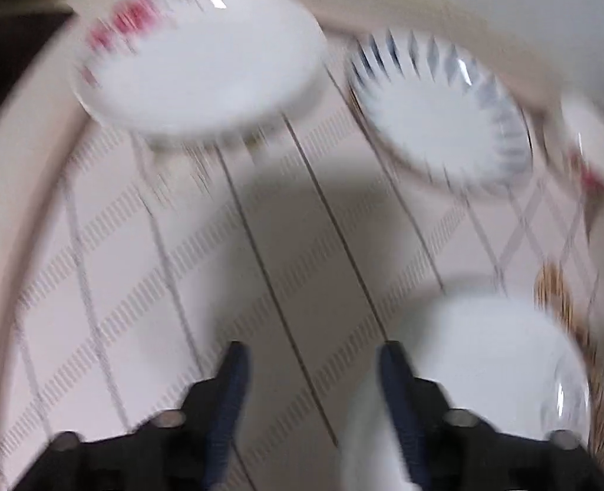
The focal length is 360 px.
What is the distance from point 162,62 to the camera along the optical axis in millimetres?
285

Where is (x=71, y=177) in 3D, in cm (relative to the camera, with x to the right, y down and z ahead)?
(-17.7, -5.3, 23.3)

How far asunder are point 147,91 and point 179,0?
5.10 inches

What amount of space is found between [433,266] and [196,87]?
0.24 m

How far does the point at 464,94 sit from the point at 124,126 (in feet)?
1.09

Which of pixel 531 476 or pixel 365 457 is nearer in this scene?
pixel 531 476

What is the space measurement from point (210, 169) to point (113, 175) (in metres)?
0.07

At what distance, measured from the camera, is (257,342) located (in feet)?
0.71

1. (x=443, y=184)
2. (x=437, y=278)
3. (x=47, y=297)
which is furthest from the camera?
(x=443, y=184)

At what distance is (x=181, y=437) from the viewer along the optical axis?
73 millimetres

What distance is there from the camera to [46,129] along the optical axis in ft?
0.80

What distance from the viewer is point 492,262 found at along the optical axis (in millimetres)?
265

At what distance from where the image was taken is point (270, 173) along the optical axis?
259 millimetres

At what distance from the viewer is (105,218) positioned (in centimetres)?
22.7

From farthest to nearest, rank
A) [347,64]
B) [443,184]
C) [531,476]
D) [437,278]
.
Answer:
[347,64] > [443,184] > [437,278] > [531,476]

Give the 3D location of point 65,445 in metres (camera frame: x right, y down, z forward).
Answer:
(-0.058, 0.048, 0.064)

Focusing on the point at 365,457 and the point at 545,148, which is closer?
the point at 365,457

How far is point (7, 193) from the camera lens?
0.22 m

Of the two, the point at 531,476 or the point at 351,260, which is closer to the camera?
the point at 531,476

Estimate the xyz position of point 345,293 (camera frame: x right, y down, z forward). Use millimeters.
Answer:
(29, 32, 236)

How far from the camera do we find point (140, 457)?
6.3 centimetres

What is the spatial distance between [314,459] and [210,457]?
15.1cm

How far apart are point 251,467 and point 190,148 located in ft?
0.73
